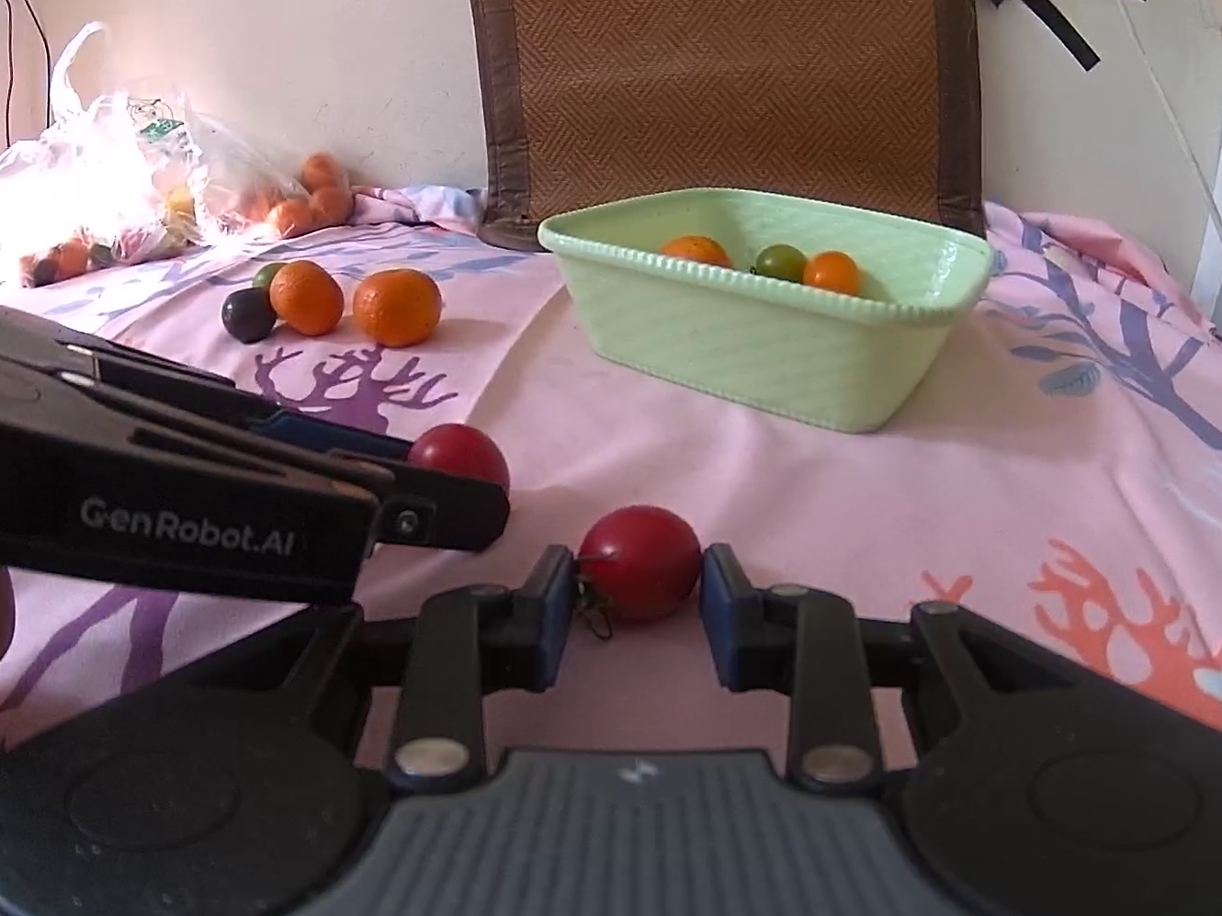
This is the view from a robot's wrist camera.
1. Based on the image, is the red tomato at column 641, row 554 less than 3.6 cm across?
Yes.
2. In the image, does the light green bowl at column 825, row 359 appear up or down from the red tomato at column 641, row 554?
up
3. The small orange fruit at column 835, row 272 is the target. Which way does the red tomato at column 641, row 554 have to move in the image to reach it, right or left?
right
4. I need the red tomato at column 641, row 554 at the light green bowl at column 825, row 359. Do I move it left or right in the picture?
right
